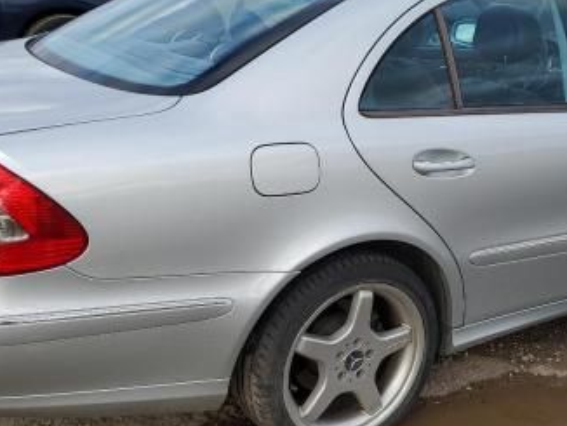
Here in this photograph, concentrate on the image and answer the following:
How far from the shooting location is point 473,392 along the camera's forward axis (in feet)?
10.8

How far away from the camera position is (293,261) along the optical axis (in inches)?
97.4

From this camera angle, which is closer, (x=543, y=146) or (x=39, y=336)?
(x=39, y=336)

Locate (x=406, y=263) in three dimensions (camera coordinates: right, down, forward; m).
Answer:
(0.39, 0.16, 2.81)

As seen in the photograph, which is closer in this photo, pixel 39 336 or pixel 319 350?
pixel 39 336

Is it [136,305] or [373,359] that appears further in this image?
[373,359]

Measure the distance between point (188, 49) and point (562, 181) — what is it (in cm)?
131

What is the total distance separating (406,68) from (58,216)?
1155 millimetres

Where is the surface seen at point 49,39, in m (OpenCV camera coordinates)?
(-0.84, -0.63, 3.41)

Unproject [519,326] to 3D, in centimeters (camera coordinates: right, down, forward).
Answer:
(84, 41, 315)

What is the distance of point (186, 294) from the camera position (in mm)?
2394

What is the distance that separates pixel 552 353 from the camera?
3.55 metres

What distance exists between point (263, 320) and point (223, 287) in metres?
0.20

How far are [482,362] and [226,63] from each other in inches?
64.5

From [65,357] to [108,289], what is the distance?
0.20 metres

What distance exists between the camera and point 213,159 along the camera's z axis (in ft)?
7.77

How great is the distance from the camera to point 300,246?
2.48m

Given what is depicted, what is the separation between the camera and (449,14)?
2886 mm

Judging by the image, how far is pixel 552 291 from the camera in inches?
125

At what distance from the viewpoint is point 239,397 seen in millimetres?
2706

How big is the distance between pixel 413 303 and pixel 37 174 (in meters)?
1.22
